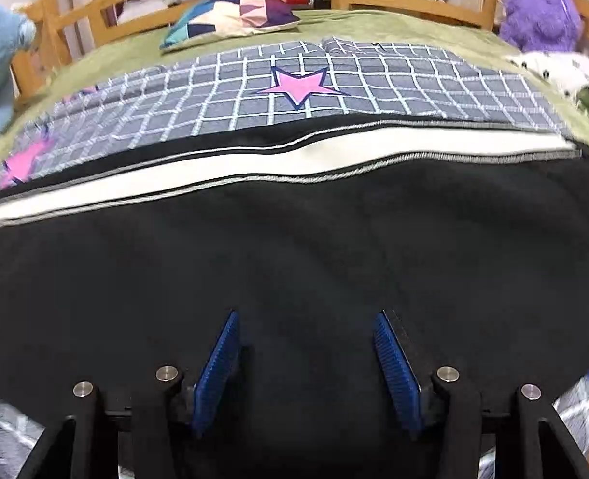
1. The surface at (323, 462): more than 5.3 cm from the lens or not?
Yes.
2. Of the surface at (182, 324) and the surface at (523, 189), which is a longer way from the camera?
The surface at (523, 189).
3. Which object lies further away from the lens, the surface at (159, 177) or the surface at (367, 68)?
The surface at (367, 68).
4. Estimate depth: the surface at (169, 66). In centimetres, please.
49.5 cm.
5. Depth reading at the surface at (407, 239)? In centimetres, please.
18.2 cm.
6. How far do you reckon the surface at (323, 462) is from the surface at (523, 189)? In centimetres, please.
23.2 cm.
